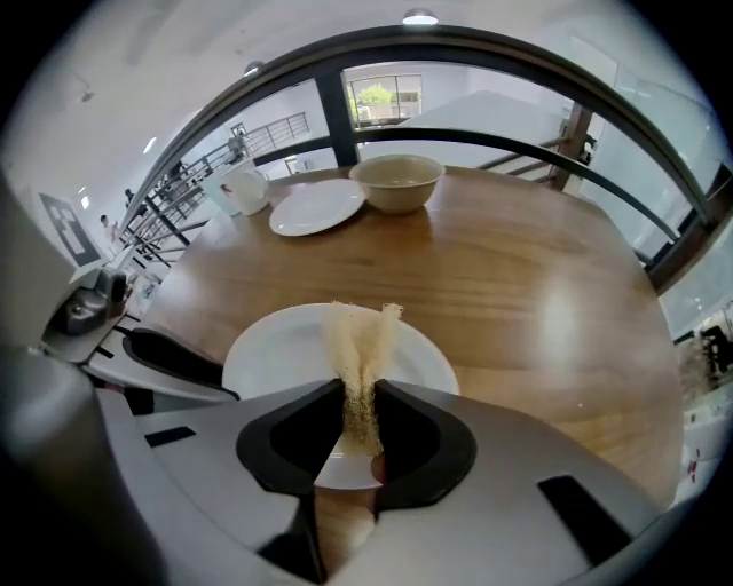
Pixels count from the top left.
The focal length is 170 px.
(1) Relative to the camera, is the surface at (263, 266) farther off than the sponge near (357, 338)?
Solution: yes
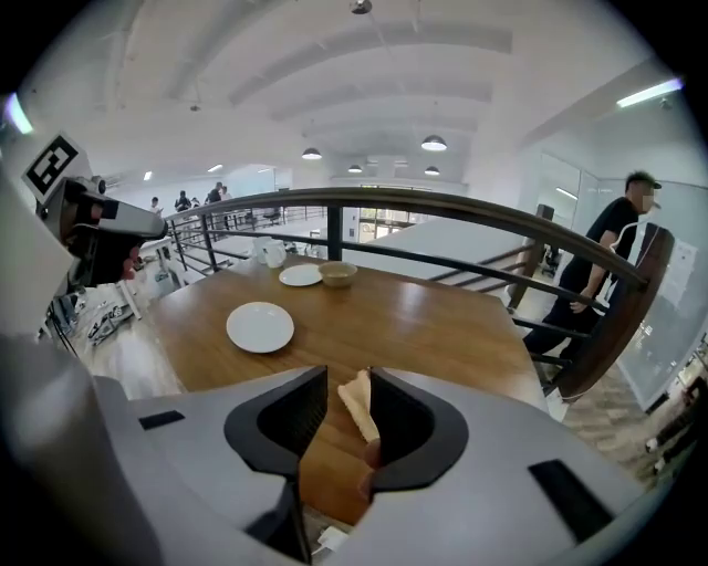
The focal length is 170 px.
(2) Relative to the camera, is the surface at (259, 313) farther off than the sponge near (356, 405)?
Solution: yes
